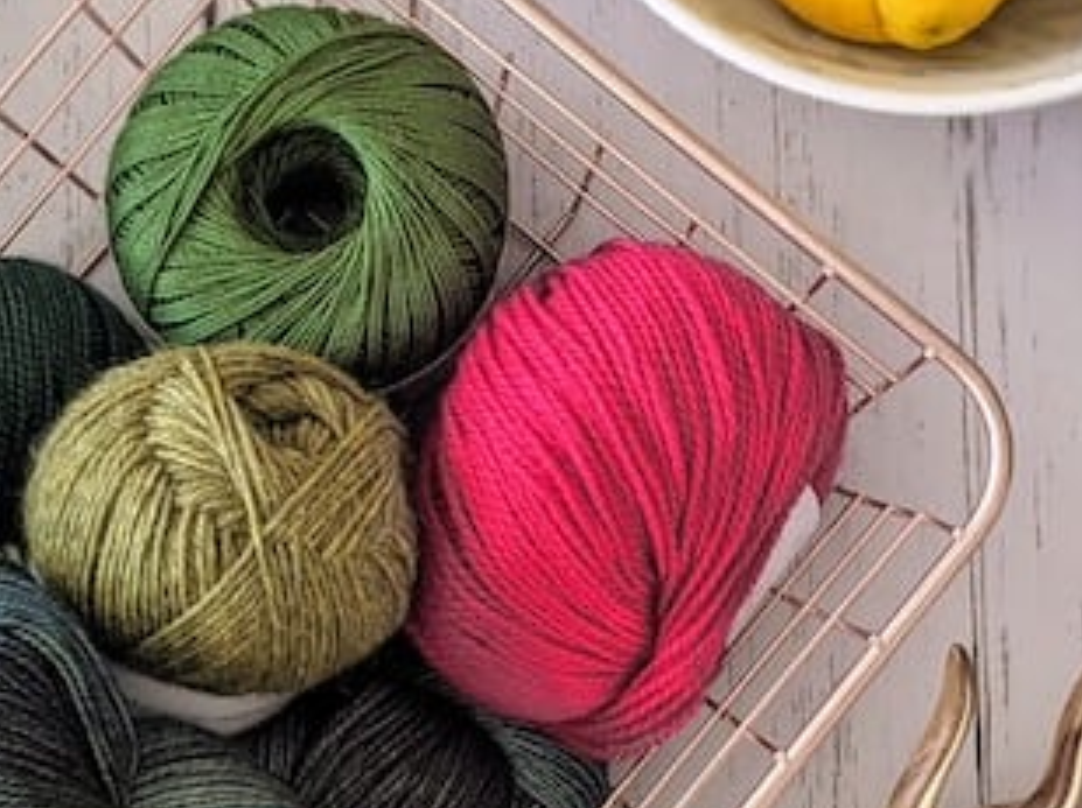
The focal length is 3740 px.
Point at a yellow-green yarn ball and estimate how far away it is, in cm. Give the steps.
Pixel: (225, 515)
Edges: (29, 473), (414, 557)
Size in pixels = √((414 - 29)² + (557 - 473)²) = 394 px
Actual size ≈ 7.8 cm
Depth = focal length · actual size / size in pixels = 3740 · 7.8 / 394 = 74.0 cm
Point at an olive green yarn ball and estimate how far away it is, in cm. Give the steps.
Pixel: (309, 190)
Edges: (113, 159), (505, 222)
Size in pixels = √((505 - 113)² + (222 - 159)²) = 397 px
Actual size ≈ 8.2 cm
Depth = focal length · actual size / size in pixels = 3740 · 8.2 / 397 = 77.2 cm
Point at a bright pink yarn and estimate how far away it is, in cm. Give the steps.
Pixel: (614, 487)
Edges: (509, 715), (719, 264)
Size in pixels = √((719 - 509)² + (715 - 264)²) = 497 px
Actual size ≈ 10.1 cm
Depth = focal length · actual size / size in pixels = 3740 · 10.1 / 497 = 76.0 cm
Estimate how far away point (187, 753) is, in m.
0.74
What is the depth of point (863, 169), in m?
0.86
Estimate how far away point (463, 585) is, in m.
0.76
